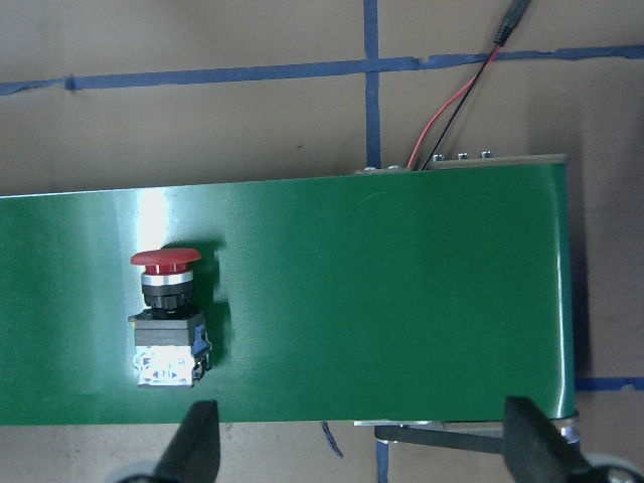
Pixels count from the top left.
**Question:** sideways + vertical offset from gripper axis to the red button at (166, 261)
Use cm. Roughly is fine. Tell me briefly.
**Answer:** Just 11 centimeters to the left and 3 centimeters up.

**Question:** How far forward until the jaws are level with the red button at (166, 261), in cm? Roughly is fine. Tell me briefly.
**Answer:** Looks like 12 centimeters.

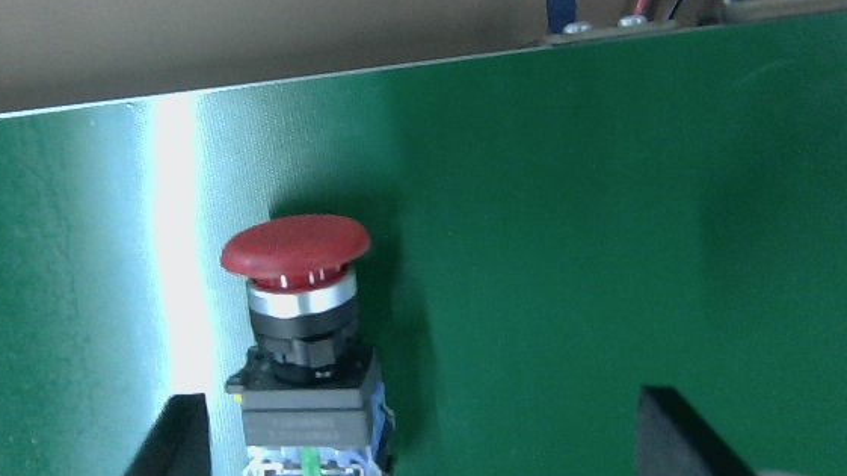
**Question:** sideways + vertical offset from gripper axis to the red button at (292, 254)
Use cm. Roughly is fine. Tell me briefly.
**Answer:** Just 3 centimeters to the left and 3 centimeters up.

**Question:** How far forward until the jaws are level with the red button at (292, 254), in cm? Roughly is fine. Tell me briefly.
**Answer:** Looks like 2 centimeters.

